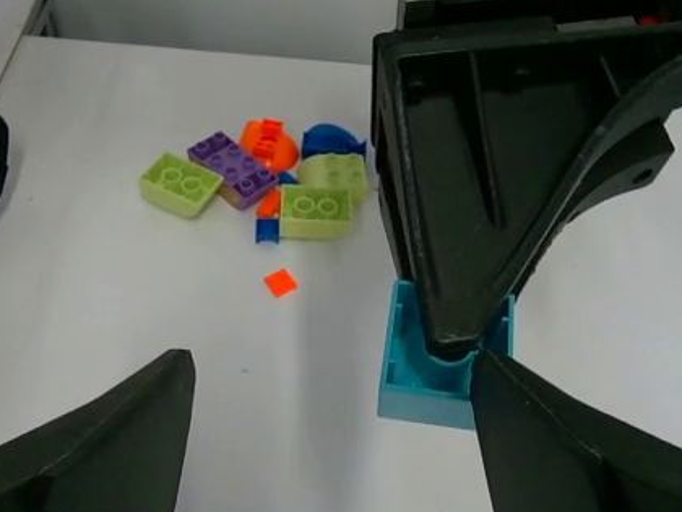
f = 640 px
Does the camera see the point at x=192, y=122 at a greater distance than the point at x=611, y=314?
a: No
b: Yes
b
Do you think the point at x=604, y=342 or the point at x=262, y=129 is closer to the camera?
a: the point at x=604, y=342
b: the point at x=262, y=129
a
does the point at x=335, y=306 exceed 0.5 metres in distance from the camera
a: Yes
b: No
b
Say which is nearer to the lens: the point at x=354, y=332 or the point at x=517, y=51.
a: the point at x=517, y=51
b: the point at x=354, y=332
a
